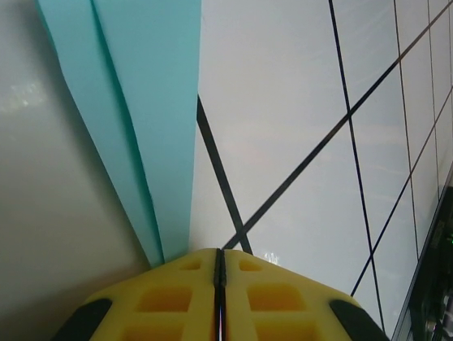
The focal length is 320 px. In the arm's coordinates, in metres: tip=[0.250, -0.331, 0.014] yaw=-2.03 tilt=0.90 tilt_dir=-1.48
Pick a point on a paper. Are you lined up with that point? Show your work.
Paper: at (144, 72)
Going straight down, the gripper lands at: (202, 257)
Error right in the picture ≈ -0.024 m
Error up in the picture ≈ 0.053 m
Picture right, in the arm's axes = (cos(yaw), sin(yaw)) = (cos(-2.03), sin(-2.03)) = (-0.443, -0.896)
Picture up, in the arm's axes = (-sin(yaw), cos(yaw)) = (0.896, -0.443)
Move = error right · picture right + error up · picture up = -0.024 · (-0.443, -0.896) + 0.053 · (0.896, -0.443) = (0.058, -0.002) m
Target = tip + move = (0.250, -0.331) + (0.058, -0.002) = (0.308, -0.333) m
Distance to move = √(0.058² + (-0.002)²) = 0.058 m
Lined up (within 0.02 m)? 0.058 ≥ 0.02, so no
